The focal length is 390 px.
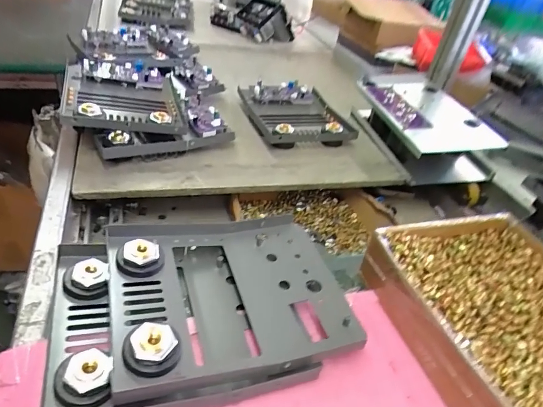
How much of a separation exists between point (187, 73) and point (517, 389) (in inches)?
25.53

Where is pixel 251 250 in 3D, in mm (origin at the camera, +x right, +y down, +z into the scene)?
(-20, 46, 370)

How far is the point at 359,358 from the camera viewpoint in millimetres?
307

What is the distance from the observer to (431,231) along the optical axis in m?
0.381

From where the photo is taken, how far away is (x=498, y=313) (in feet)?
1.039

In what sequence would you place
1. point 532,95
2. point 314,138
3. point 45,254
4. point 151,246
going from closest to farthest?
point 151,246 < point 45,254 < point 314,138 < point 532,95

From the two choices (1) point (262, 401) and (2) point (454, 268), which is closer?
(1) point (262, 401)

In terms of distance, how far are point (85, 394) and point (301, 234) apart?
0.237m

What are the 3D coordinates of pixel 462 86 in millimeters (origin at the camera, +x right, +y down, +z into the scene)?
(361, -220, 729)

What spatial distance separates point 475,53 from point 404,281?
2.308 ft

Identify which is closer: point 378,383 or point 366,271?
point 378,383

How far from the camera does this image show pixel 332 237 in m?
0.556

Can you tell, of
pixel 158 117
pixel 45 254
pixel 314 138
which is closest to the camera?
pixel 45 254

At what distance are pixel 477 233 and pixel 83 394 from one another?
38.2 cm

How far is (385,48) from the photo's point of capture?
3.086ft

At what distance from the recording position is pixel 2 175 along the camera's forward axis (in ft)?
3.512

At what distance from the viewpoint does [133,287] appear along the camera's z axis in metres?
0.305

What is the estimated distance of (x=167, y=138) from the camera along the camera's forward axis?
522 mm

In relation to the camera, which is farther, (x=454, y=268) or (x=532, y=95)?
(x=532, y=95)

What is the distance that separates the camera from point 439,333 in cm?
29.2

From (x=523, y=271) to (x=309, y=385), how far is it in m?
0.239

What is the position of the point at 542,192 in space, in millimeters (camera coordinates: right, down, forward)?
(303, -12, 430)

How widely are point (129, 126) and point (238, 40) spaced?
68.6cm
